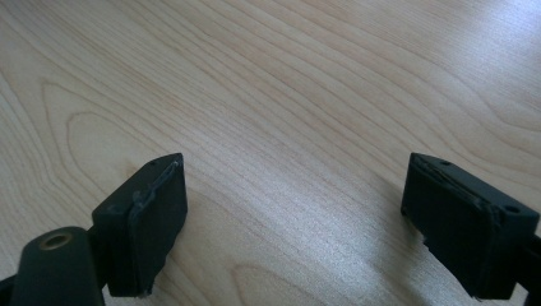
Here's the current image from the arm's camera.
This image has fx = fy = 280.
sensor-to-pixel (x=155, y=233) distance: 7cm
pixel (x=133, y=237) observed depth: 6cm
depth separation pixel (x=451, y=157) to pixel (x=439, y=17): 4cm
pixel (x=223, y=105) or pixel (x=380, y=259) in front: pixel (x=380, y=259)
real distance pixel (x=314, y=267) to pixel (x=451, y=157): 7cm
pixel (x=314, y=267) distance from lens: 9cm
